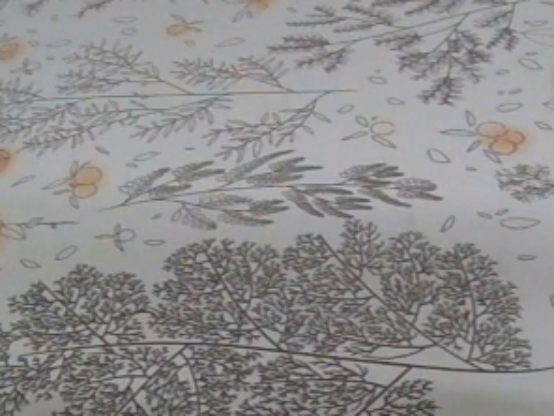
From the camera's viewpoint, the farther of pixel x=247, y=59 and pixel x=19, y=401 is pixel x=247, y=59.
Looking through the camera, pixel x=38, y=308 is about 0.220 m away.
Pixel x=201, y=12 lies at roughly 0.340 m from the camera.
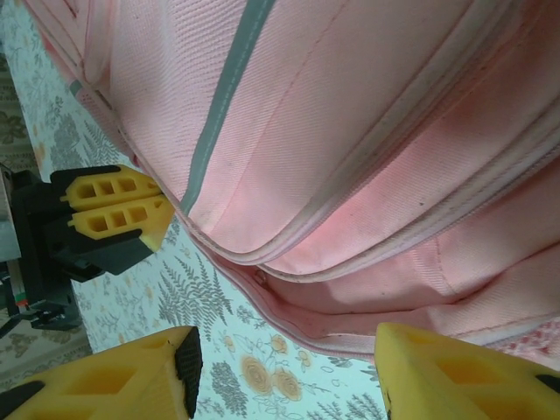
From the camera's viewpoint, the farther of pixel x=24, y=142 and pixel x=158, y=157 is pixel x=24, y=142.
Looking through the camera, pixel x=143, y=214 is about 0.225 m away.
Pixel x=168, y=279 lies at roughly 0.398 m from the camera.
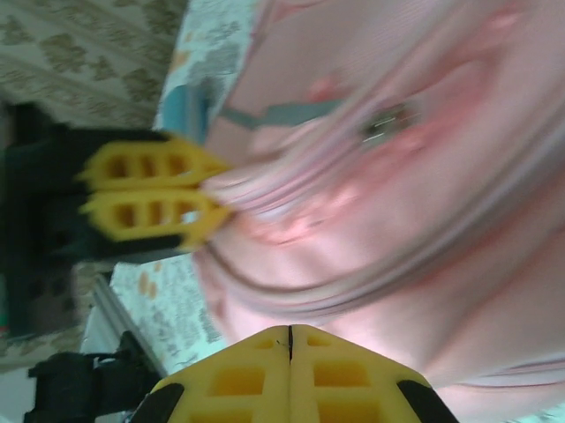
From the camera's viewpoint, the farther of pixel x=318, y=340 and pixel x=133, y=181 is pixel x=133, y=181.
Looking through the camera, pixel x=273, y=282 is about 0.137 m away.
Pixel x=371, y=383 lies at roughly 0.063 m from the camera.
